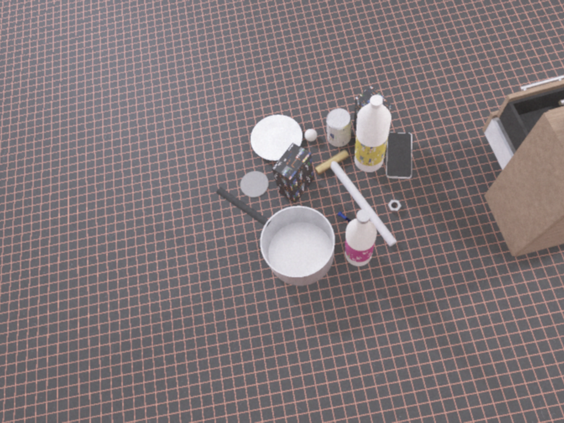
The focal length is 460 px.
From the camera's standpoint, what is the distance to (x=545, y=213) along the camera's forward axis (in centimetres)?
105.1

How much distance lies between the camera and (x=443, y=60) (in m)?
1.539

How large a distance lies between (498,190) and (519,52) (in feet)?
1.880

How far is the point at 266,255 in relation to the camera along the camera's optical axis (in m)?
1.310

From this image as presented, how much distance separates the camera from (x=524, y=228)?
116.9cm

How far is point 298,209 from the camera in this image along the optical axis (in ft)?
4.244

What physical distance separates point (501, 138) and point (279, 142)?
647mm

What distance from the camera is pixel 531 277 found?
49.23 inches

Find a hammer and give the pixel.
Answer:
(354,192)

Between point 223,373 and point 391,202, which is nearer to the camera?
point 223,373

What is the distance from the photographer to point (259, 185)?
56.78 inches

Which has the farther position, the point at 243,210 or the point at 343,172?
the point at 343,172

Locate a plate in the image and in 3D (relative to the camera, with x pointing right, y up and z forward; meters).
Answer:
(275, 136), at (-0.020, 0.243, 1.500)

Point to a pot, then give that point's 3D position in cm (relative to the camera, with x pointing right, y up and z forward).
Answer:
(293, 242), at (3.4, -9.0, 136.1)

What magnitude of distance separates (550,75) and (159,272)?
53.99 inches

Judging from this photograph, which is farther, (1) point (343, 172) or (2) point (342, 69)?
(2) point (342, 69)

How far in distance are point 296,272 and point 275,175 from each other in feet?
0.924

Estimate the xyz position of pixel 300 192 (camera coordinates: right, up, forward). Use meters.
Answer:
(0.054, 0.057, 1.388)

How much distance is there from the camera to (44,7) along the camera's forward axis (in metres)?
1.841

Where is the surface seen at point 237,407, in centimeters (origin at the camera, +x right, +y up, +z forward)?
(-11.7, -51.3, 121.5)

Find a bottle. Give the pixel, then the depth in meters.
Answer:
(360, 239), 1.127 meters
